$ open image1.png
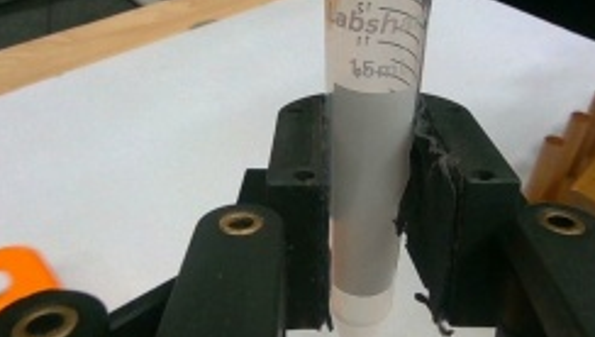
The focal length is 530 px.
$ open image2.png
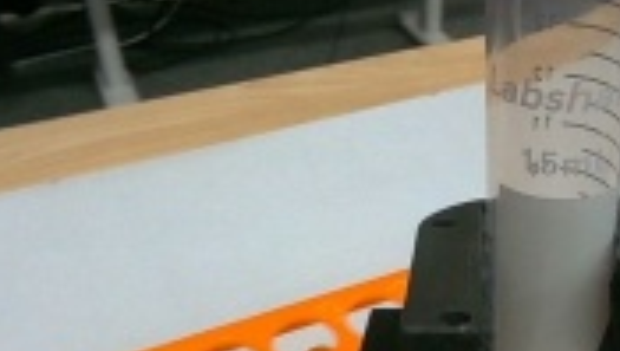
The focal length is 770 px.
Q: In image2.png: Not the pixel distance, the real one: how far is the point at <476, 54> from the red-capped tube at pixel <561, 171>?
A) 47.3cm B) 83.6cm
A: A
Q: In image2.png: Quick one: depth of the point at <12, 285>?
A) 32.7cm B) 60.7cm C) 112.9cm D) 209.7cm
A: A
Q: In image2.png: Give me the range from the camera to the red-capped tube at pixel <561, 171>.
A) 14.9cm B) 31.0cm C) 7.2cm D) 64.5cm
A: C
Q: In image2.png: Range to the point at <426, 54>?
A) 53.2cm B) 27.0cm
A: A
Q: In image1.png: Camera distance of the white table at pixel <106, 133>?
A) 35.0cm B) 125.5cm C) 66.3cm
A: A
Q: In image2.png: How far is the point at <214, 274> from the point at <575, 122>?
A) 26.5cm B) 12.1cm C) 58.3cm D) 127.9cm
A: A
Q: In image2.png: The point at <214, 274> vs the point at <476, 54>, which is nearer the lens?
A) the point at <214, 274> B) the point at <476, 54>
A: A
